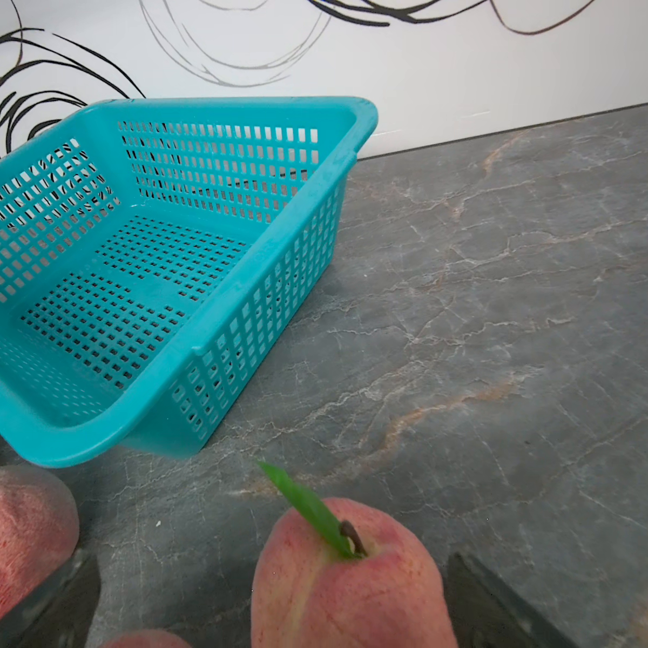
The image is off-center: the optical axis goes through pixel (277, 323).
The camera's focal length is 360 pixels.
What are the camera-frame x, y, z coordinates of the leafed pink peach, in centimetres? The axes are x right, y up, z backward.
(2.5, -7.8, -11.5)
